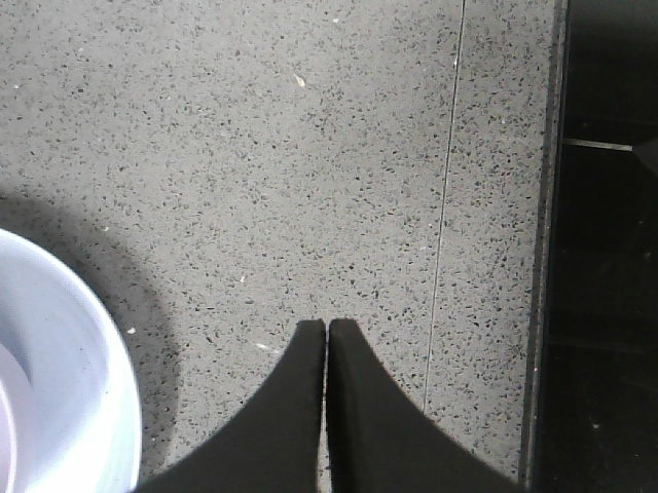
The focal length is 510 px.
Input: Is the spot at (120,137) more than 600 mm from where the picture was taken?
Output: no
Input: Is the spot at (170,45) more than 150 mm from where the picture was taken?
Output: yes
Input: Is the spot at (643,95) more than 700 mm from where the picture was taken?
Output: no
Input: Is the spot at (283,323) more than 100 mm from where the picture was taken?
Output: yes
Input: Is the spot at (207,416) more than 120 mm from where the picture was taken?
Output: yes
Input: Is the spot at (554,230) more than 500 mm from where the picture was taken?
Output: no
